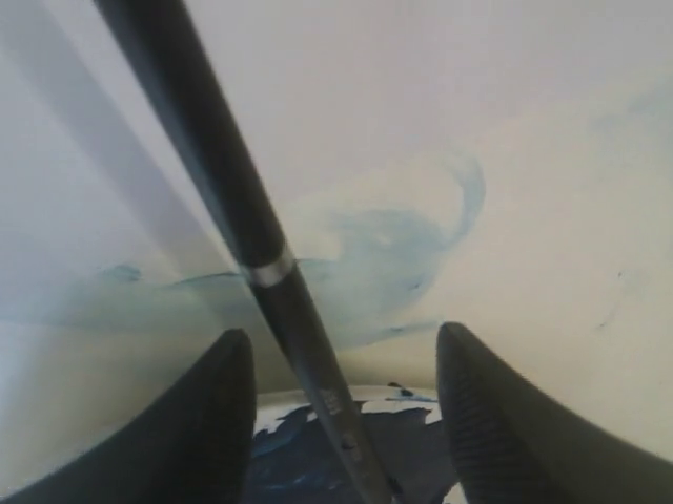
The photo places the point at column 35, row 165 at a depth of 10.5 cm.
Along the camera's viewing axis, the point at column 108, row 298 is 13.2 cm out.
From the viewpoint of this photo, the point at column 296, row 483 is 22.1 cm away.
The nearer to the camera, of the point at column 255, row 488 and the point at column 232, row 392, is the point at column 232, row 392.
